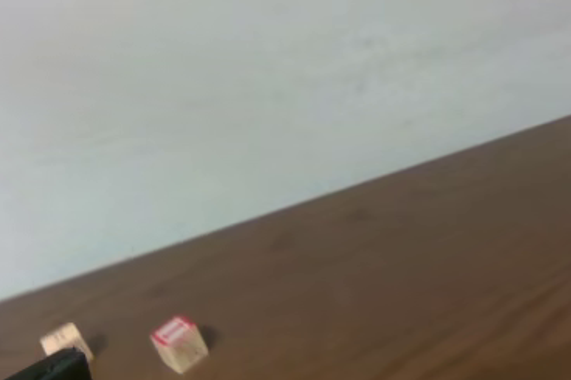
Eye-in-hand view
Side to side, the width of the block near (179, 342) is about 1.3 inches.
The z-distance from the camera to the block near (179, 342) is 15.8 inches.
